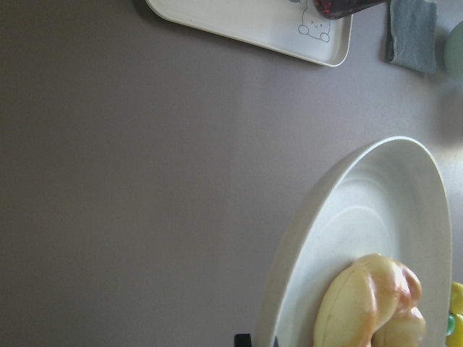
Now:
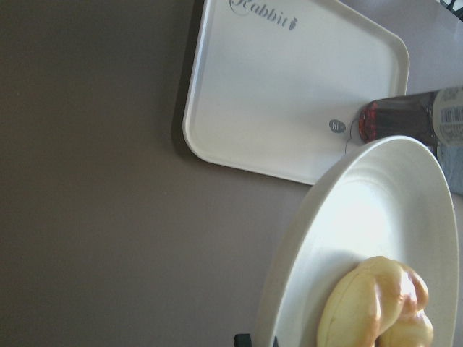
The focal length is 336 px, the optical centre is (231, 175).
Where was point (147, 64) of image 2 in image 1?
out of view
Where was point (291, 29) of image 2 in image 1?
out of view
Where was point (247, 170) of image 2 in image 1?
[206, 30]
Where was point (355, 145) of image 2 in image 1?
[312, 14]
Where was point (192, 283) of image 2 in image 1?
[163, 138]
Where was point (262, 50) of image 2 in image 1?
out of view
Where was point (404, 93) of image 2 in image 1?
out of view
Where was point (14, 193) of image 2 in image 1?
out of view
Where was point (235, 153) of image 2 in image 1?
[193, 13]
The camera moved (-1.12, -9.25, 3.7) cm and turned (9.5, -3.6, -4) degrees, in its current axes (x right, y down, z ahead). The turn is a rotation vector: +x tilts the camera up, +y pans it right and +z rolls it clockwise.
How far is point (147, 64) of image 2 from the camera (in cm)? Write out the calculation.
Match in image 1: out of view, so can't triangulate
Depth by eye ≈ 31.4 cm
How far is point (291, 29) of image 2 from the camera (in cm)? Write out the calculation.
Match in image 1: out of view, so can't triangulate
Depth by eye ≈ 38.7 cm
